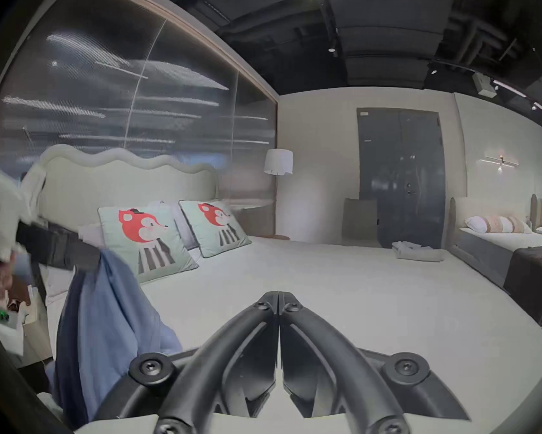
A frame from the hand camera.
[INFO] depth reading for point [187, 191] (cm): 140
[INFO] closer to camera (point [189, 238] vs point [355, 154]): point [189, 238]
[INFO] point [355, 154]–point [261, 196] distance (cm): 158
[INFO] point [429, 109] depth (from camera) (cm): 184
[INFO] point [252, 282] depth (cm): 71
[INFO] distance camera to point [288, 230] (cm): 301
